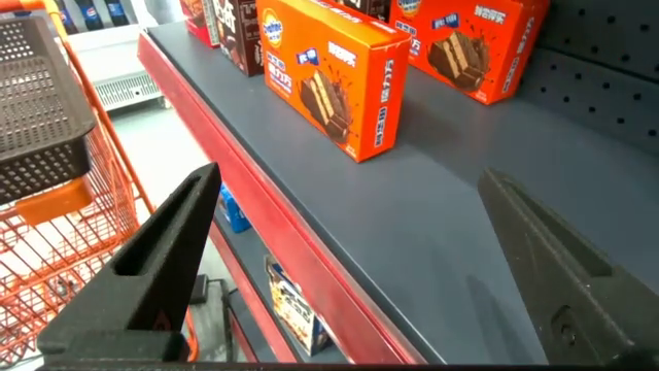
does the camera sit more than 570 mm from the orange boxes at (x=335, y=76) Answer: no
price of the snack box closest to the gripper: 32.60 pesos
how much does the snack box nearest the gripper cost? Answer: 32.60 pesos
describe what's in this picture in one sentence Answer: a black two-fingered gripper is held open over a dark grey store shelf with boxed snacks on it, next to an orange shopping cart.
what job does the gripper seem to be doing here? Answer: picking or stocking boxed snacks
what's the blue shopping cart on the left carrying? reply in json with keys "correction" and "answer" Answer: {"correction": "the shopping cart is orange, not blue", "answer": "a dark grey plastic basket"}
